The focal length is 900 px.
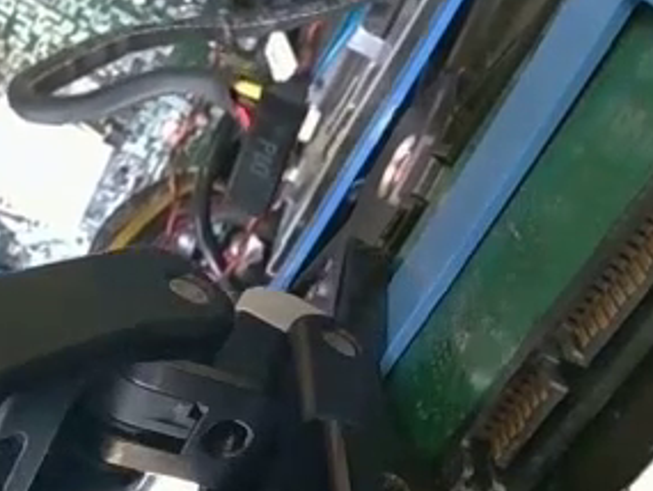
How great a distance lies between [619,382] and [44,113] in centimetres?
13.8

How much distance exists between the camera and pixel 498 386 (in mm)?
98

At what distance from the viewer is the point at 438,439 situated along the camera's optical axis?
0.337 feet

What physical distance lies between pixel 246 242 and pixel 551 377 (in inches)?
8.71

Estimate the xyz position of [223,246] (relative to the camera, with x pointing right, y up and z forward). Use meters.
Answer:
(-0.034, -0.001, 0.306)

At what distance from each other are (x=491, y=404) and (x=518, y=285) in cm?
1.5

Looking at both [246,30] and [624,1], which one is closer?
[624,1]

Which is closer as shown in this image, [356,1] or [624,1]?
[624,1]

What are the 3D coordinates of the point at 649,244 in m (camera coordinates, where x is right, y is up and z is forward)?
(0.032, 0.000, 0.089)

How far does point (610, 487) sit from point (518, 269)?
27mm

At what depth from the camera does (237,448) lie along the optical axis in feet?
0.336

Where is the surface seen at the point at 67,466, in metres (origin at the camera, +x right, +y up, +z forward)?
(-0.027, -0.023, 0.095)

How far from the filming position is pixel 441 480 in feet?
0.331

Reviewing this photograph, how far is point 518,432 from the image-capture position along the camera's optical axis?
9.7cm

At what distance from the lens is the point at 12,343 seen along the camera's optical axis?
0.277 feet

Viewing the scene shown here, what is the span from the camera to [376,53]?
9.96 inches

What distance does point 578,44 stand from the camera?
11.3cm

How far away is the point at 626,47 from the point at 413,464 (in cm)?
5.4

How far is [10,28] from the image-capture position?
35.5 cm

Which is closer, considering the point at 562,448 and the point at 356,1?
the point at 562,448

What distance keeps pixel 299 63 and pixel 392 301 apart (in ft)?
0.590
